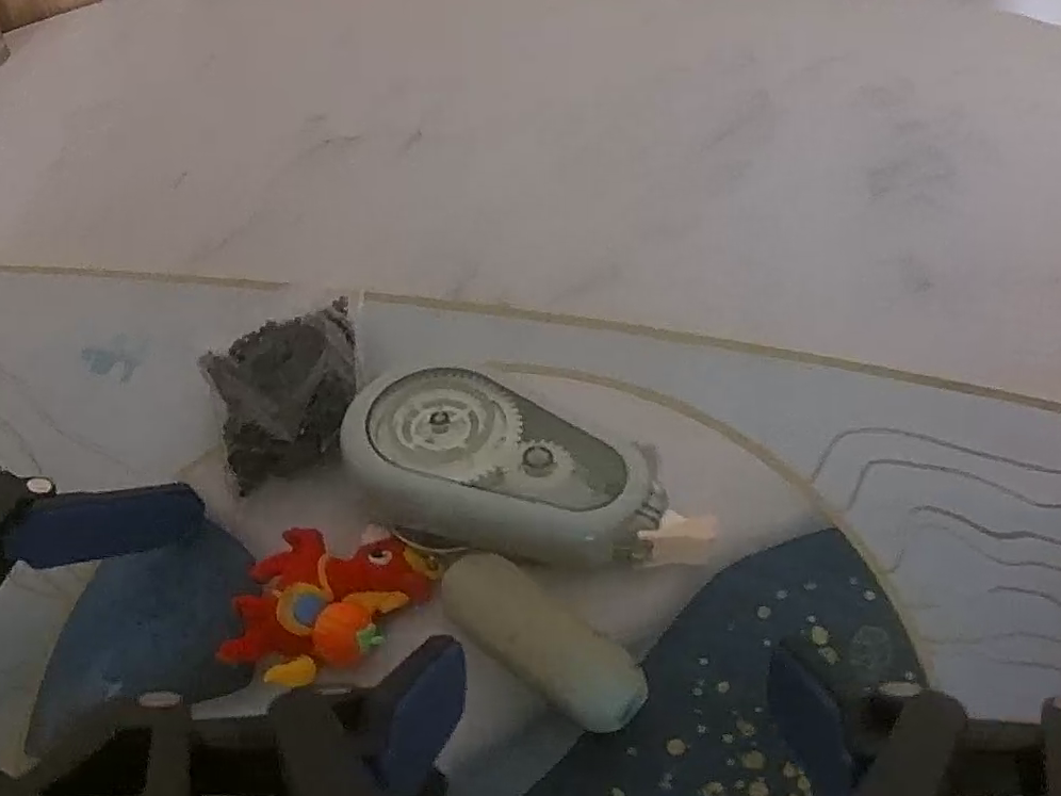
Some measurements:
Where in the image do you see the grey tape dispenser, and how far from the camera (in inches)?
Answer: <495, 468>, 7.5 inches
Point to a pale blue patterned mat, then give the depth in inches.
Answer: <107, 404>, 9.2 inches
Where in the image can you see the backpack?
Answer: I can't see the backpack here.
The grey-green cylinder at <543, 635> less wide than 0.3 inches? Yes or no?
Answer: no
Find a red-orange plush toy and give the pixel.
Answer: <325, 603>
